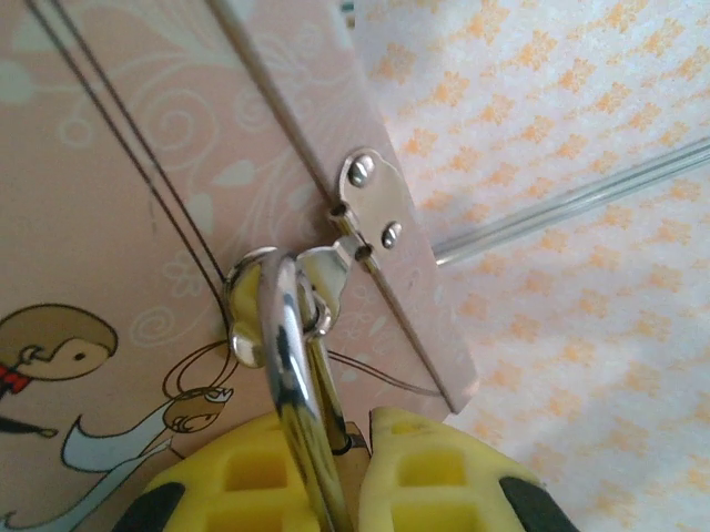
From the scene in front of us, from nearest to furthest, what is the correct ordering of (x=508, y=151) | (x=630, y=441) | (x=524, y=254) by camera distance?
1. (x=630, y=441)
2. (x=508, y=151)
3. (x=524, y=254)

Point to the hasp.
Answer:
(366, 205)

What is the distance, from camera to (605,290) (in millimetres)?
759

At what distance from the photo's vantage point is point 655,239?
2.536 feet

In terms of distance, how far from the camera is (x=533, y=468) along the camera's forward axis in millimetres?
661

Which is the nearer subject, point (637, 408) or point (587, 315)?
point (637, 408)

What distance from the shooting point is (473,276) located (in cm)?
86.0

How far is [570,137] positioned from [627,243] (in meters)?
0.23

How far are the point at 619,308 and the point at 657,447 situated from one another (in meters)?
0.22

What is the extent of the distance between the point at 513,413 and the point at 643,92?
559 mm

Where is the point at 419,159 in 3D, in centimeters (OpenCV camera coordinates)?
(11.4, -17.5, 70.6)

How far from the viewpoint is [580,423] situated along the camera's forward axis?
2.199ft

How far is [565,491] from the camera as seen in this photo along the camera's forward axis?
2.075ft

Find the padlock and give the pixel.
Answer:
(291, 355)

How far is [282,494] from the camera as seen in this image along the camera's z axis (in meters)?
0.06

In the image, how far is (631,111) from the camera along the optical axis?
71.4 cm

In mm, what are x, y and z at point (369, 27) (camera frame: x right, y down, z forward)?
(25, -290, 524)

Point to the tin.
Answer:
(122, 165)

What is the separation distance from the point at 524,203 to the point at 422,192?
22.5cm

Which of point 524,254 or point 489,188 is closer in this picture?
point 489,188
